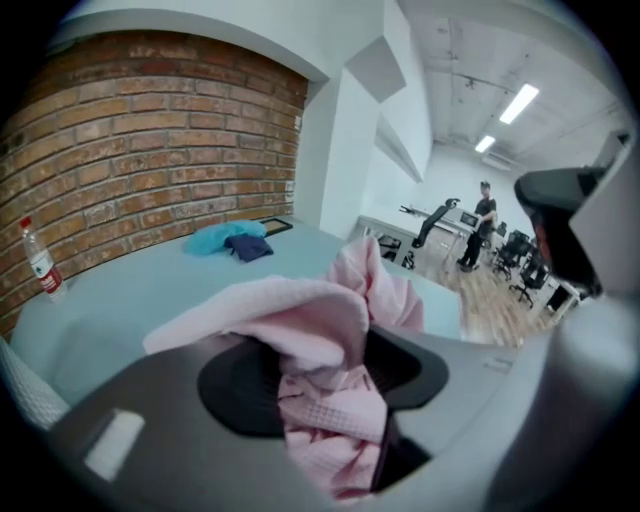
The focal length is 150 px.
Q: Report the depth value at point column 202, row 133.
A: 33.4 cm
Q: What's the depth to point column 281, row 275?
A: 35.8 cm
Q: How far is point column 288, row 189 from me, looking through this camera?
A: 71.7 cm
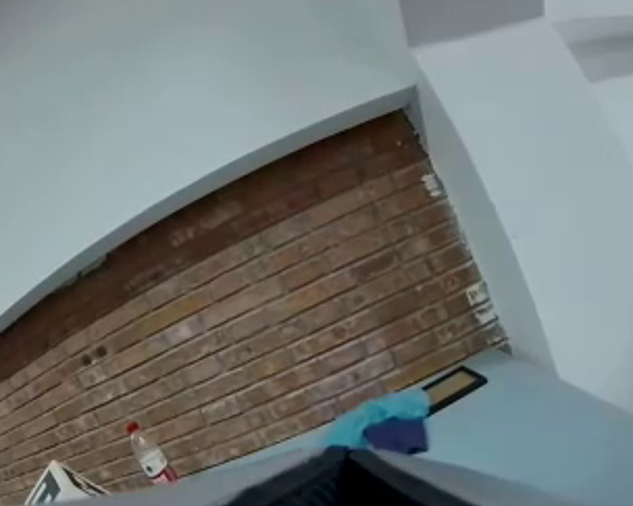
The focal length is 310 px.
Q: Report the depth value at point column 513, row 302.
A: 63.7 cm
Q: What's the depth to point column 515, row 313?
A: 64.1 cm
Q: How far is point column 280, row 34 from me, looking through this camera?
A: 69.5 cm
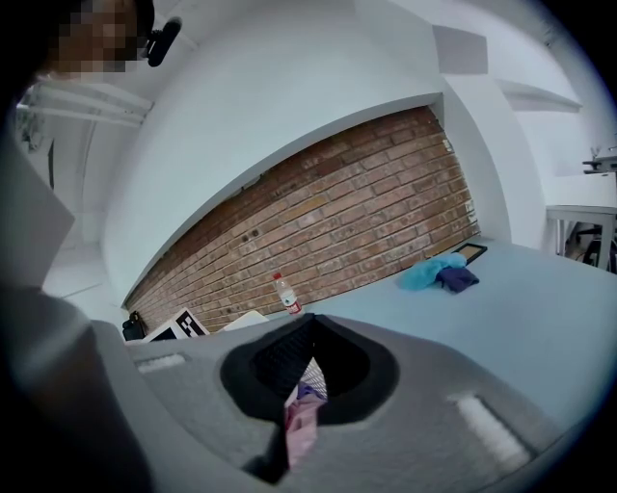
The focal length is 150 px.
Q: Report the depth value at point column 211, row 242.
A: 77.5 cm
Q: What's the depth to point column 420, row 244?
A: 56.1 cm
Q: How far is point column 341, row 240 from me, looking through this camera?
A: 63.0 cm
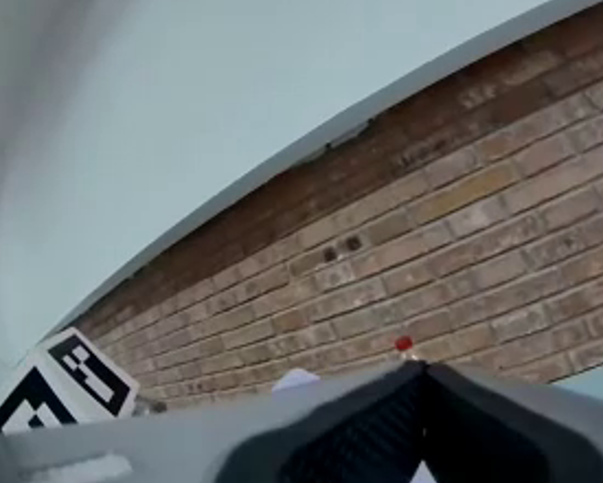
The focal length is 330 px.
Q: Report the depth value at point column 435, row 253.
A: 64.7 cm
Q: What's the depth to point column 376, row 198?
A: 71.4 cm
Q: How far is point column 485, row 34 from me, looking through this camera?
A: 42.0 cm
